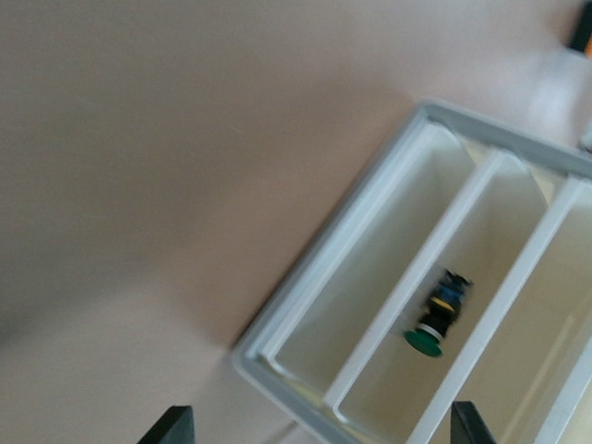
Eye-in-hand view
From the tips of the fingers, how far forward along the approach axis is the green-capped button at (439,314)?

approximately 0.259 m

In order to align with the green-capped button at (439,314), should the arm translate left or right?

right

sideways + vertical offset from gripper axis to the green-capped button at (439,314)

0.095 m to the right, then 0.025 m down

